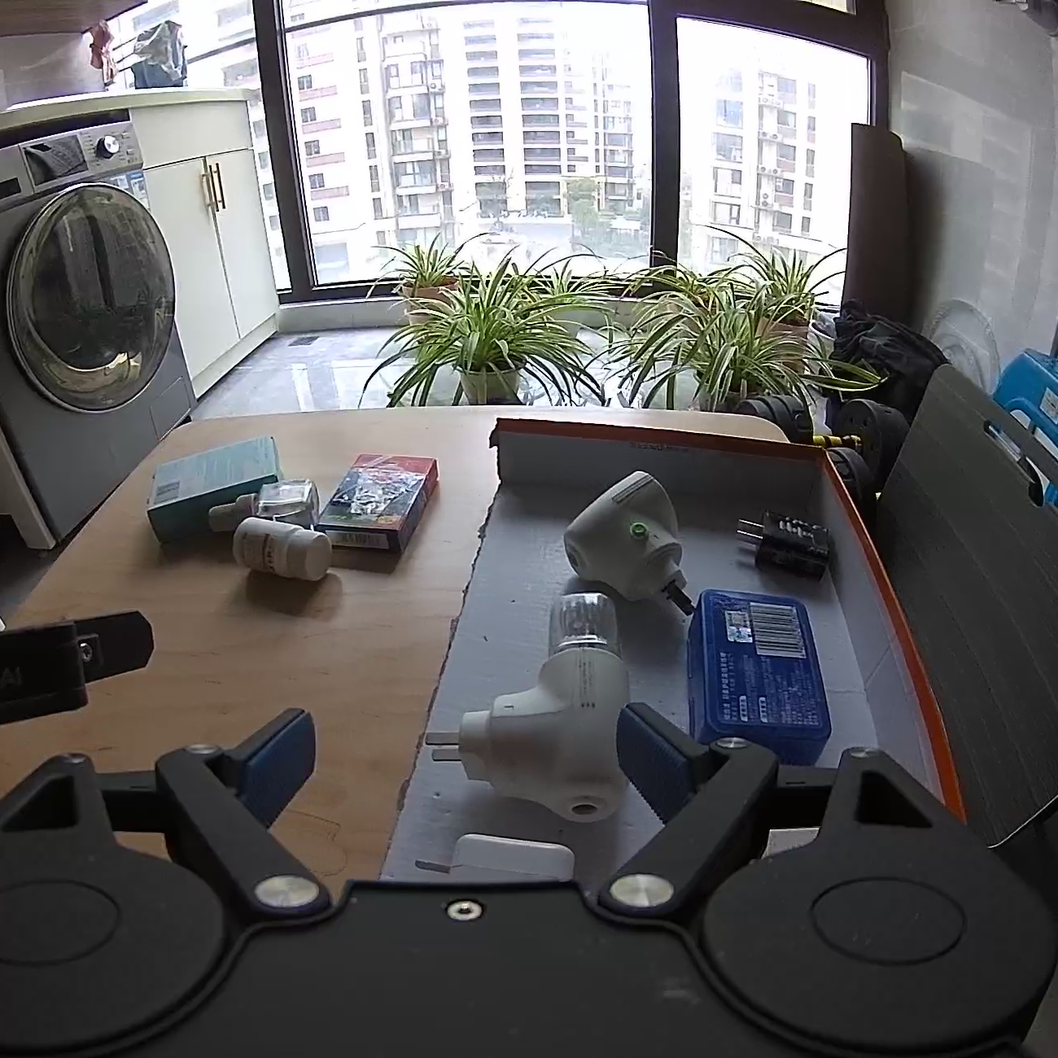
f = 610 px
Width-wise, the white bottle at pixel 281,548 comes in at 30 millimeters.
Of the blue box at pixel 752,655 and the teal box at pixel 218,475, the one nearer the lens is the blue box.
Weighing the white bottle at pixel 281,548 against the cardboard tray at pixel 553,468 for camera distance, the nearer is the white bottle.
